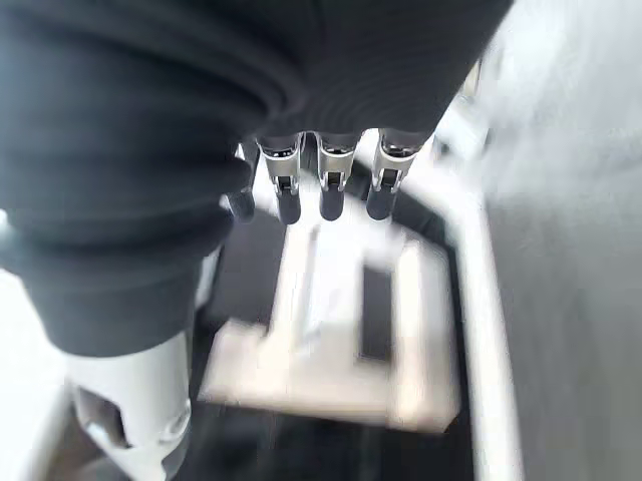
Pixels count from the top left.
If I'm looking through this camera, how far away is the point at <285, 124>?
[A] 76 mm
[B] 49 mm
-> A
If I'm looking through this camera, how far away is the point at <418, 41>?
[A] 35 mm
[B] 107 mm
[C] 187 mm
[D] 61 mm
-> D
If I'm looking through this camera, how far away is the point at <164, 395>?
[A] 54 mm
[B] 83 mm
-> B
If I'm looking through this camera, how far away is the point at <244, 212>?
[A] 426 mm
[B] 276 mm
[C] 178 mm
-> C
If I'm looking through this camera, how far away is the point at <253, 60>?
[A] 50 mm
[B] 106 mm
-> A
